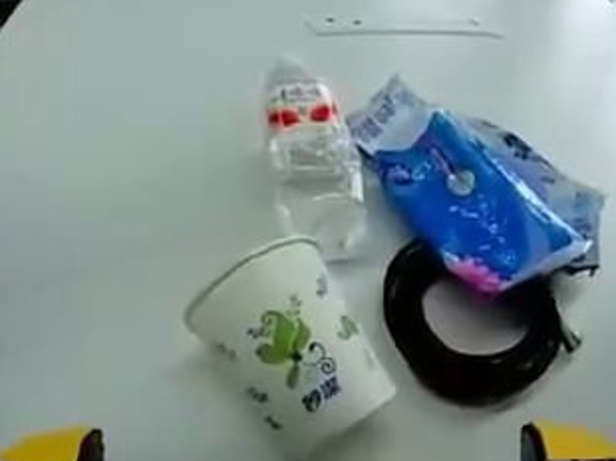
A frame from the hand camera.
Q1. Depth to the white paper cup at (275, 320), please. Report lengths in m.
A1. 0.161 m

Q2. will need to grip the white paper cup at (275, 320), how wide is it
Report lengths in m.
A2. 0.078 m

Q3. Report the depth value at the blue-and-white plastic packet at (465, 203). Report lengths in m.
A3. 0.246 m

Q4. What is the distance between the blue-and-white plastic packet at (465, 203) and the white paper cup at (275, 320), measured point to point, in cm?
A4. 14.9 cm

